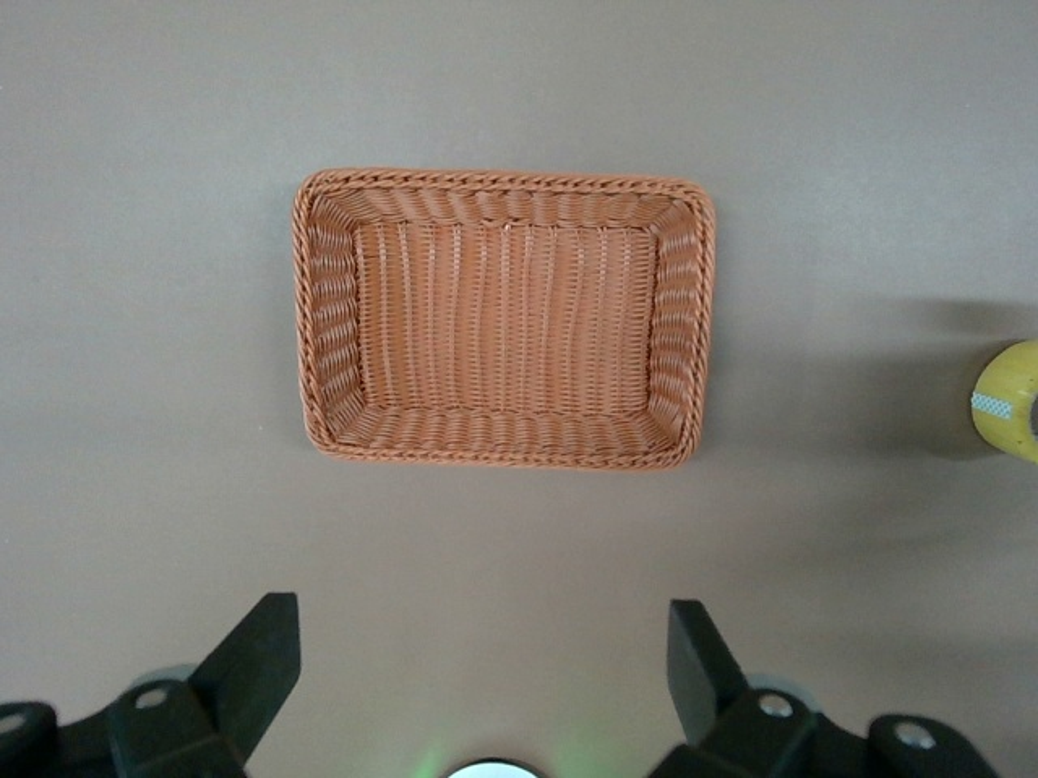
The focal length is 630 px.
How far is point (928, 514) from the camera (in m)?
0.617
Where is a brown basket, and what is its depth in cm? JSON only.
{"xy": [495, 316], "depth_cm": 58.0}
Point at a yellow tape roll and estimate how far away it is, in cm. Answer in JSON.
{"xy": [1003, 404], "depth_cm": 54.9}
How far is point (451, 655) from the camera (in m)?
0.653
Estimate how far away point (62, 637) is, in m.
0.655
